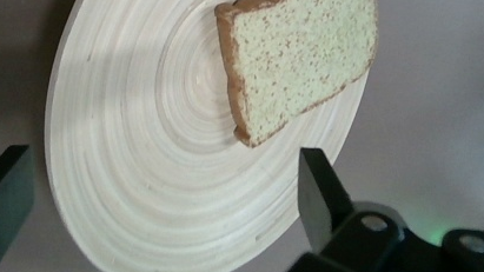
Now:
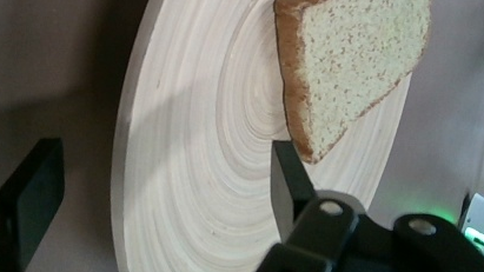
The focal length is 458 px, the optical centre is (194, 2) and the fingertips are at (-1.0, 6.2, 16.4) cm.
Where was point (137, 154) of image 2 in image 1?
[66, 106]
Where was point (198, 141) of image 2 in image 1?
[135, 112]
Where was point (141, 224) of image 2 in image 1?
[70, 158]
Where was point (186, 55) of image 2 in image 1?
[120, 43]
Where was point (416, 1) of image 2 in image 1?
[359, 17]
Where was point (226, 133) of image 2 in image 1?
[166, 110]
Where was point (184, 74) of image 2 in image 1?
[118, 57]
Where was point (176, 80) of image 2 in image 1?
[109, 60]
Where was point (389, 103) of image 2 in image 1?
[340, 106]
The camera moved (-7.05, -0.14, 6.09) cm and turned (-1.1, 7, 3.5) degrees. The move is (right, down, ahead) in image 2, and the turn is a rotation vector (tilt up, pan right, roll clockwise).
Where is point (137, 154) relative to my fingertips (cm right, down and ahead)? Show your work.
In image 1: (66, 106)
Lens distortion: small
Without the rotation = (66, 106) rotated by (1.1, -7, -3.5) degrees = (11, 111)
Disparity in x = 11 − 137 = -126 px
Pixels from centre = 11 − 194 = -183 px
Depth = (focal length × move right − pixels from centre × move ahead) / disparity = (458 × (-7.05) − (-183) × 6.09) / (-126) = (-3228.9 − (-1114.47)) / (-126) = -2114.43 / (-126) = 16.8 cm
Right of the camera = (x − centre x) × depth / focal length = (137 − 194) × 16.8 / 458 = -2.1 cm
Down from the camera = (y − centre y) × depth / focal length = (154 − 2) × 16.8 / 458 = 5.6 cm
Offset = (right, down, depth) − fingertips = (-2.1, 5.6, 16.8) − (-1.0, 6.2, 16.4) = (-1.1, -0.6, 0.4) cm
If I closed now, would that point be between the fingertips? yes
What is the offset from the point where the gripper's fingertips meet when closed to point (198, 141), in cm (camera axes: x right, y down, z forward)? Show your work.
In image 1: (135, 112)
Lens distortion: small
Without the rotation = (135, 112) rotated by (1.1, -7, -3.5) degrees = (84, 110)
Disparity in x = 84 − 198 = -114 px
Pixels from centre = 84 − 194 = -110 px
Depth = (focal length × move right − pixels from centre × move ahead) / disparity = (458 × (-7.05) − (-110) × 6.09) / (-114) = (-3228.9 − (-669.9)) / (-114) = -2559 / (-114) = 22.4 cm
Right of the camera = (x − centre x) × depth / focal length = (198 − 194) × 22.4 / 458 = 0.2 cm
Down from the camera = (y − centre y) × depth / focal length = (141 − 2) × 22.4 / 458 = 6.8 cm
Offset = (right, down, depth) − fingertips = (0.2, 6.8, 22.4) − (-1.0, 6.2, 16.4) = (1.2, 0.6, 6.0) cm
If I closed now, would that point be between the fingertips? no
